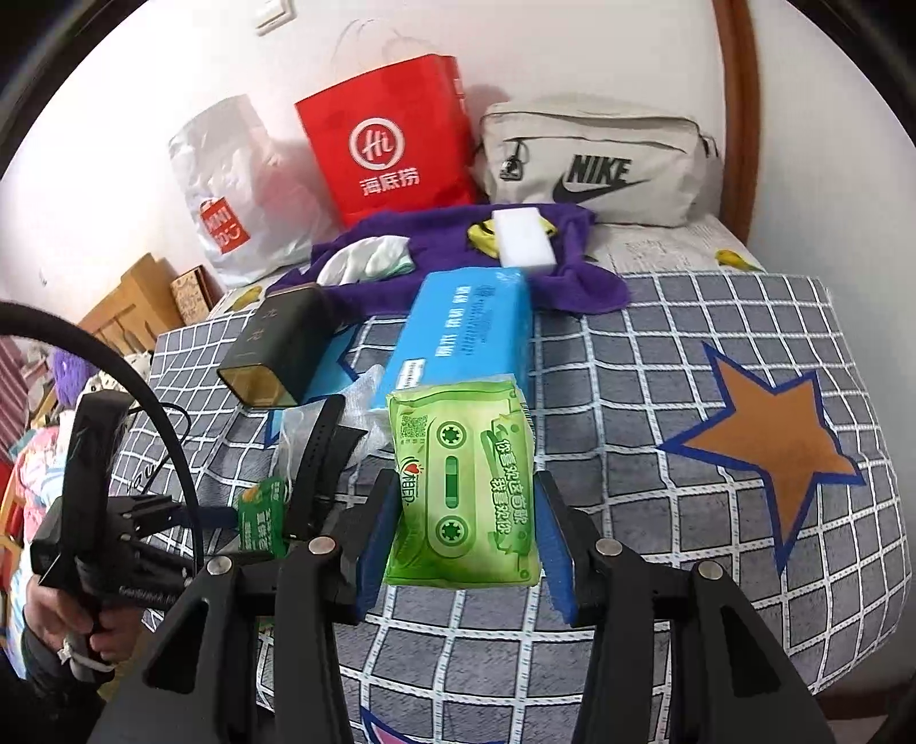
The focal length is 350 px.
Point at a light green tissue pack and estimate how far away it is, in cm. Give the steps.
Location: (462, 438)
Edges: (401, 487), (532, 481)
Size in the image = sqrt((532 - 401)^2 + (487 - 481)^2) = 131 px
Actual size ≈ 4.2 cm
Depth = focal length * actual size / size in the image = 350 * 4.2 / 131 = 11.2 cm
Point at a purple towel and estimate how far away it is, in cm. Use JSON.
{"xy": [577, 285], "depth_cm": 29.3}
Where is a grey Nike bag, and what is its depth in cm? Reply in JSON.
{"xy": [624, 161], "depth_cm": 36.4}
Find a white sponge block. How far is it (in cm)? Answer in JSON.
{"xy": [526, 249], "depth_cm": 32.9}
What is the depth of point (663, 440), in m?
0.207
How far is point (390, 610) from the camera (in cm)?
17.5
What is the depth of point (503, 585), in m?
0.095
